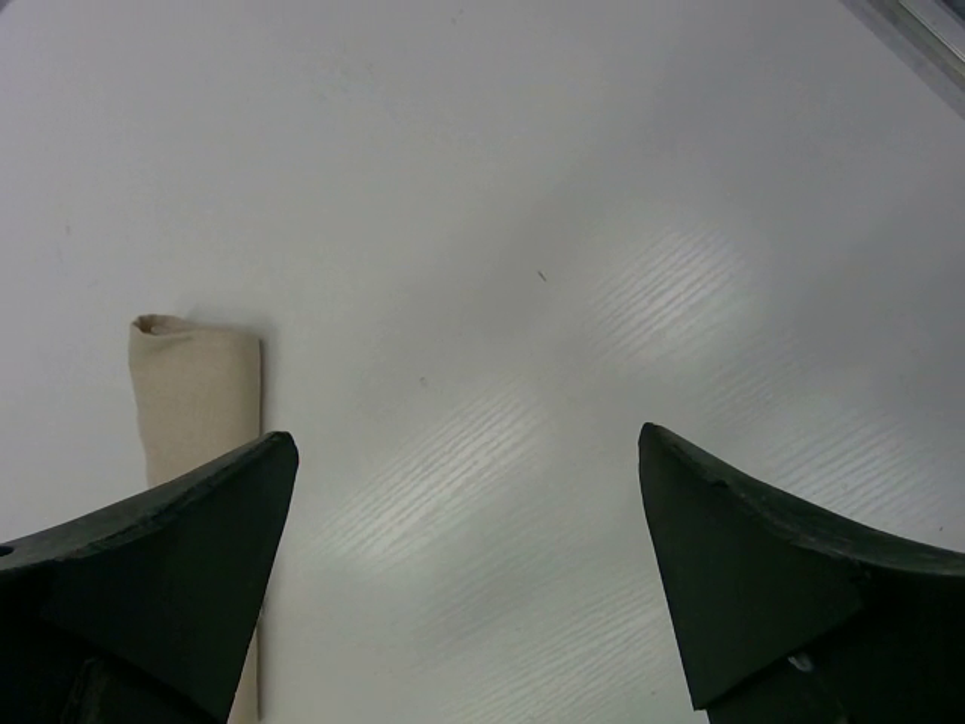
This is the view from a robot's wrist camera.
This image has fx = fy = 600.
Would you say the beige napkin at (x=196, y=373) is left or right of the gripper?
left

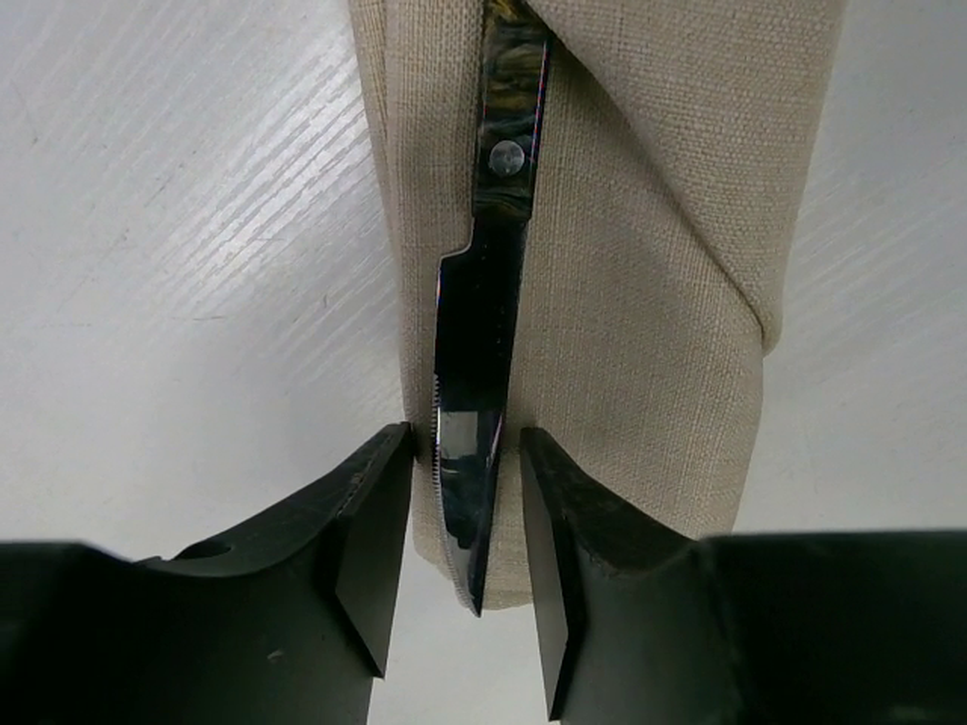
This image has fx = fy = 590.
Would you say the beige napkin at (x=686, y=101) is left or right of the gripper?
right

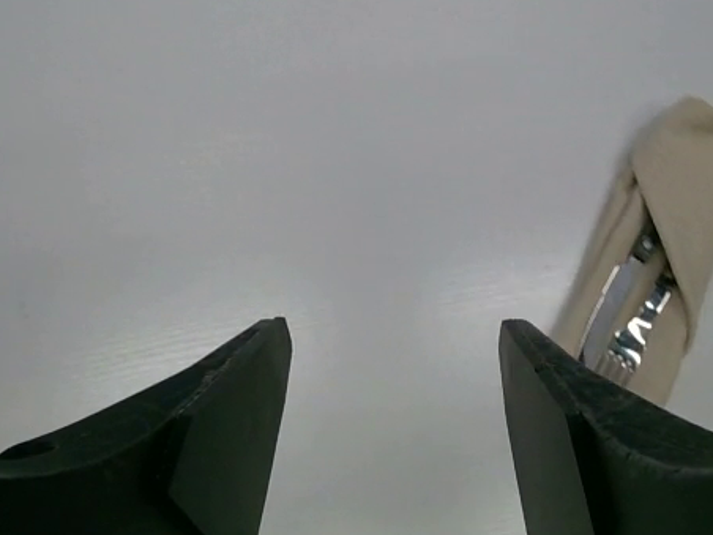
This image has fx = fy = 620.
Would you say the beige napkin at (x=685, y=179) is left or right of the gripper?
right

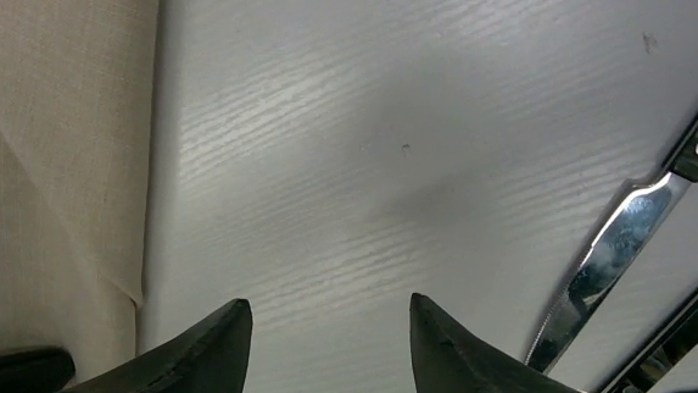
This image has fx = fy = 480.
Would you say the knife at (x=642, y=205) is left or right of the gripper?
right

